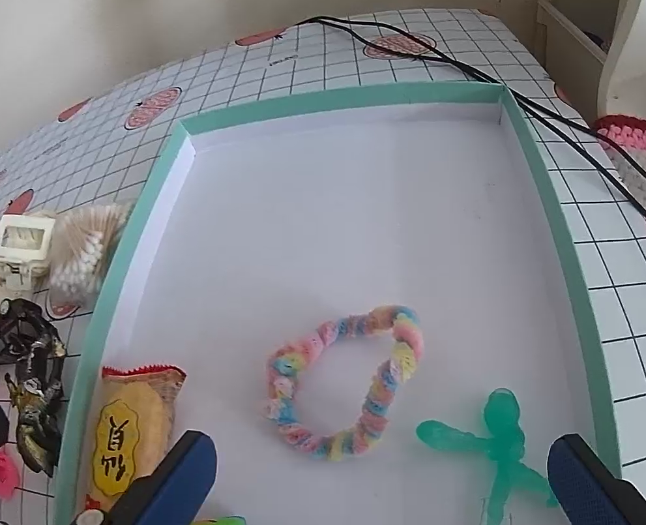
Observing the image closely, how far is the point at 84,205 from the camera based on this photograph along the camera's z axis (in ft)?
1.014

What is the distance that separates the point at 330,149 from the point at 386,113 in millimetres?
47

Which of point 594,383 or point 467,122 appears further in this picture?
point 467,122

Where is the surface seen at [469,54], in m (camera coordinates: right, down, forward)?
(0.127, -0.199, 0.321)

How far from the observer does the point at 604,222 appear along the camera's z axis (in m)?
0.189

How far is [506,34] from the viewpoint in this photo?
347 mm

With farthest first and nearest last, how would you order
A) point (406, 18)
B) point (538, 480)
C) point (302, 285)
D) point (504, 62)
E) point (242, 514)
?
point (406, 18), point (504, 62), point (302, 285), point (242, 514), point (538, 480)

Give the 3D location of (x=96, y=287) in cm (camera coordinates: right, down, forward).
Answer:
(-14.0, 1.1, 21.8)

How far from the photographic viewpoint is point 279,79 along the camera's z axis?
347 millimetres

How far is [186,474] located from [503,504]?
11.5 centimetres

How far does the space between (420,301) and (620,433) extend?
0.367ft

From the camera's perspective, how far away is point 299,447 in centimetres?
14.9

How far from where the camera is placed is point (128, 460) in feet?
0.457

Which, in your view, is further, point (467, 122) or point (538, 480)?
point (467, 122)

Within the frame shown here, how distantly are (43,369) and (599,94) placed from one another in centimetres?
42.1

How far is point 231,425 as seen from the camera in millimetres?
166

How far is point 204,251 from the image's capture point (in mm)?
231

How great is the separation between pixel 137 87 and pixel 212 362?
418mm

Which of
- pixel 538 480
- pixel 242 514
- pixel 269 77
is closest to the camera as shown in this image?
pixel 538 480

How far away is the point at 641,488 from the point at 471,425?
0.085 meters

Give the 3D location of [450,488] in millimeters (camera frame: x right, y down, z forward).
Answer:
(48, 86, 131)

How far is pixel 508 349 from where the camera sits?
158 millimetres
